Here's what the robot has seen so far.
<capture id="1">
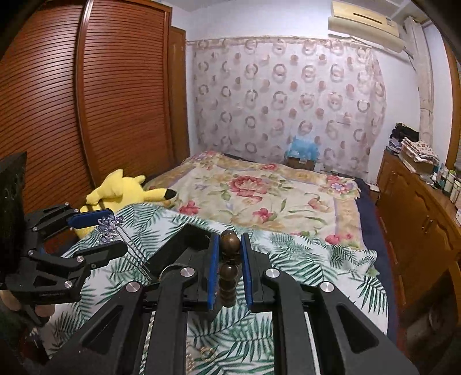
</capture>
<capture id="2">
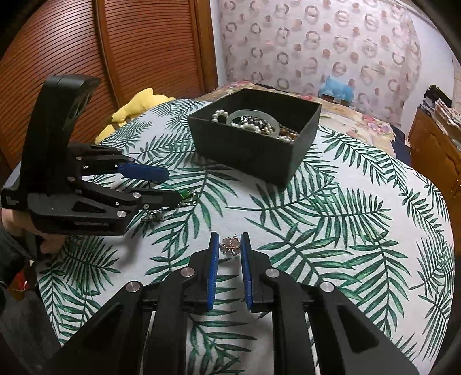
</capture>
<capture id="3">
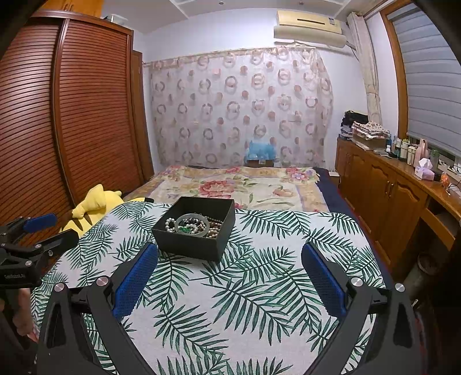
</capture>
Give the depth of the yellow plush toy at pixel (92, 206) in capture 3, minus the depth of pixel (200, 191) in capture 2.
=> 431mm
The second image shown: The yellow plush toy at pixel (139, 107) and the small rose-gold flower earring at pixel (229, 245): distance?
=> approximately 701mm
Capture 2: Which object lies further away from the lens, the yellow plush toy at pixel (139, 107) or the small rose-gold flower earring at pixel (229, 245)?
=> the yellow plush toy
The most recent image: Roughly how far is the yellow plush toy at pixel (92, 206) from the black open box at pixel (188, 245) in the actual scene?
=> approximately 637mm
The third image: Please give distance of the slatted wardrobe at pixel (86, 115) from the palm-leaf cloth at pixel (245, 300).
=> approximately 1229mm
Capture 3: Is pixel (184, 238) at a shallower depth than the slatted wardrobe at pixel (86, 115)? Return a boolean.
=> true
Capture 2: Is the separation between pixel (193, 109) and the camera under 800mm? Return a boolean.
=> true
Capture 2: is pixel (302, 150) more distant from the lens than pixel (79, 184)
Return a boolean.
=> true
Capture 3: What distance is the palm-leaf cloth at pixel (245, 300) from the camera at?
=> approximately 224mm
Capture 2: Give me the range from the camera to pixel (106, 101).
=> approximately 681mm
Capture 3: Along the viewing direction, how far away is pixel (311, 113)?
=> approximately 1773mm
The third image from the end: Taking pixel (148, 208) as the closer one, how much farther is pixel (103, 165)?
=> approximately 376mm
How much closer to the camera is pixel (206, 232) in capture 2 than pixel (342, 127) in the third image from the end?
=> 1367mm
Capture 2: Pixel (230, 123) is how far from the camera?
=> approximately 219mm
